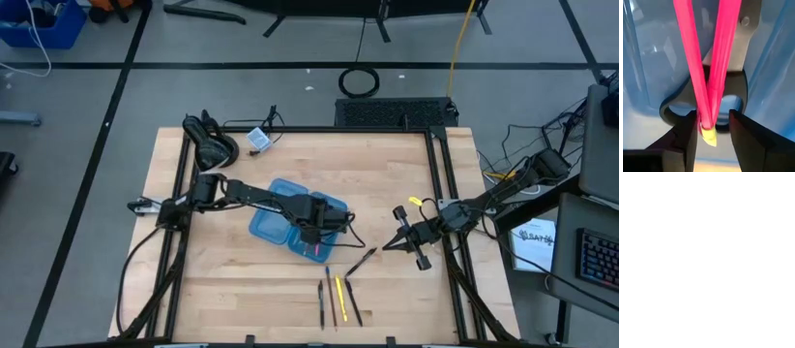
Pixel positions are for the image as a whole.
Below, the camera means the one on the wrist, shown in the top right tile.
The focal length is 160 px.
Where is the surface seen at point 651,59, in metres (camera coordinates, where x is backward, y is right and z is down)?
(-0.113, -0.043, -0.020)

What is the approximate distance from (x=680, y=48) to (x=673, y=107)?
0.059 meters

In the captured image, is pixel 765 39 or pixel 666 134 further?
pixel 765 39

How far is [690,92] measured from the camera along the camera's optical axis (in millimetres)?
126

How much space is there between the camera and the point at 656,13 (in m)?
0.090

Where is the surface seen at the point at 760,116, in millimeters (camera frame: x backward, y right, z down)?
(-153, 50, 29)

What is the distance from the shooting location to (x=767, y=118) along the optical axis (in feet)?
0.508

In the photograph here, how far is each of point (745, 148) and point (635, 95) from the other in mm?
107

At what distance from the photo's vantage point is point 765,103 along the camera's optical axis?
14.4 centimetres

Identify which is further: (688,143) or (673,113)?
(673,113)

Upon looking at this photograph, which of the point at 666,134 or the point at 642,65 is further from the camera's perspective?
the point at 642,65

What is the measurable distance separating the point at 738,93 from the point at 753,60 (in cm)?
2.8

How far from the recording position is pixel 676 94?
0.429ft

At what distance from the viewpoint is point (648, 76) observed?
12.4 centimetres

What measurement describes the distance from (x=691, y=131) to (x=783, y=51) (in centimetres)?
8.2

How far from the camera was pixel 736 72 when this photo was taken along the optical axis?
11.5cm

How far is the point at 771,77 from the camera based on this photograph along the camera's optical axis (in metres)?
0.124

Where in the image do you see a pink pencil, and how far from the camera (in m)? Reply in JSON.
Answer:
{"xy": [703, 81], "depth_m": 0.095}
